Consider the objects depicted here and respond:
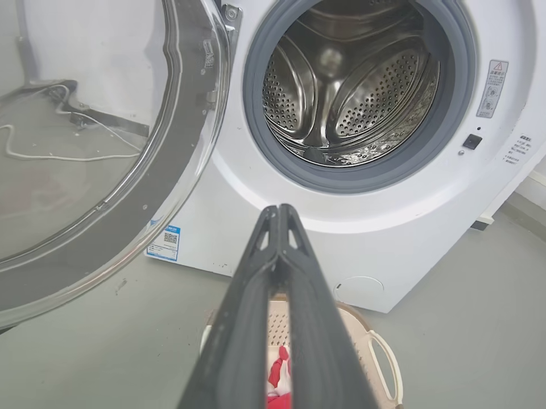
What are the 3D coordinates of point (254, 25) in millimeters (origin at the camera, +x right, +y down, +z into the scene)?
(-26, -245, 372)

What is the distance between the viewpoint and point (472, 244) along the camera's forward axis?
1.110 m

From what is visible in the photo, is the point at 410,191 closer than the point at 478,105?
No

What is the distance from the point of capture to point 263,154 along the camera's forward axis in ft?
1.593

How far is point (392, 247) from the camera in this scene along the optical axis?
55.6cm

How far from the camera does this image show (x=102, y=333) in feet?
1.714

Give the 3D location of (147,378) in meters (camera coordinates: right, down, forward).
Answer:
(-0.213, 0.296, 0.483)

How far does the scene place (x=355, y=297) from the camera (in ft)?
2.165

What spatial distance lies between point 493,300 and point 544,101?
76.0cm

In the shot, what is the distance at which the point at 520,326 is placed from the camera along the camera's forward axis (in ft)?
2.663

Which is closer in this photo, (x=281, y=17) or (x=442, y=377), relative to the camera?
(x=281, y=17)

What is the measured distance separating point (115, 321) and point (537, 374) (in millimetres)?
1034

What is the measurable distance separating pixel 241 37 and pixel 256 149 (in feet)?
0.554

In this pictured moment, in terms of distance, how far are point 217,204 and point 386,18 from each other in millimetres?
585

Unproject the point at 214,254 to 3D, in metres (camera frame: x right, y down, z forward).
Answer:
(-0.126, 0.108, 0.614)

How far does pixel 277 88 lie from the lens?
764 millimetres

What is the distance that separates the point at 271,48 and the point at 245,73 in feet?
0.168

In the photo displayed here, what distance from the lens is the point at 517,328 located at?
802mm

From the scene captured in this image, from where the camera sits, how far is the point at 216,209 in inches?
21.14

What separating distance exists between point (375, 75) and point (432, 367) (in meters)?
0.740

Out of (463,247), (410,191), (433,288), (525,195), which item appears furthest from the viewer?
(525,195)

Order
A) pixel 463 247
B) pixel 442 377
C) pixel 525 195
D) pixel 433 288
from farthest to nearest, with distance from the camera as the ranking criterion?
pixel 525 195 > pixel 463 247 > pixel 433 288 > pixel 442 377

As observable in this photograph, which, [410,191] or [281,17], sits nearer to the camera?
[281,17]
